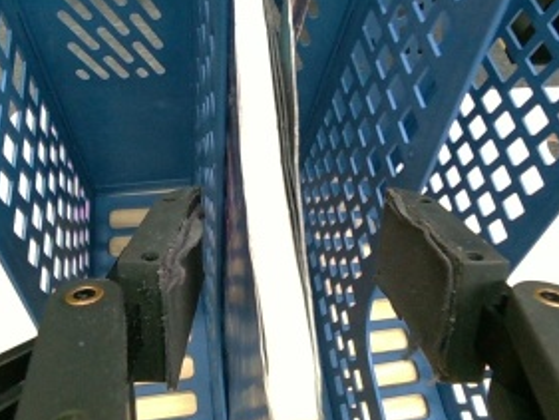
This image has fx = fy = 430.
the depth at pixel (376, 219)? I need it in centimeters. approximately 22.5 cm
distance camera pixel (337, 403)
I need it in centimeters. approximately 29.9 cm
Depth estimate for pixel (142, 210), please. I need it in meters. approximately 0.351 m
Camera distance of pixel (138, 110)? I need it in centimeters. approximately 26.9 cm
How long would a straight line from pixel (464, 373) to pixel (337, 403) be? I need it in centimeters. approximately 23.9 cm
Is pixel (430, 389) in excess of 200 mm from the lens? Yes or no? yes
